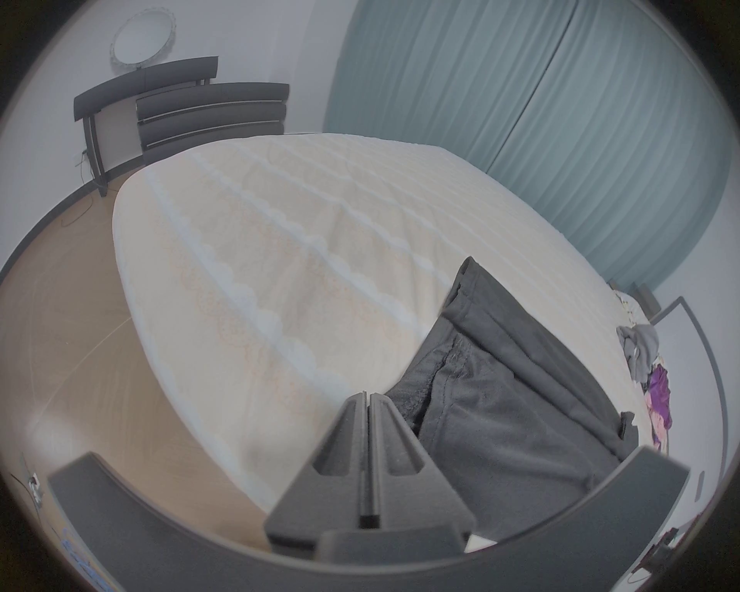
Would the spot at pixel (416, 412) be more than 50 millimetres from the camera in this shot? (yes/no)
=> Yes
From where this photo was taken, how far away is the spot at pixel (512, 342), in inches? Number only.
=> 6.3
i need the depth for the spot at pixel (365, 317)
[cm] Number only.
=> 14.6
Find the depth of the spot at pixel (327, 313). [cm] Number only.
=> 13.8
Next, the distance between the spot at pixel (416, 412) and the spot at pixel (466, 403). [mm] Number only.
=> 39
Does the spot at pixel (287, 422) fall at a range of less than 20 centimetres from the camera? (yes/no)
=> Yes
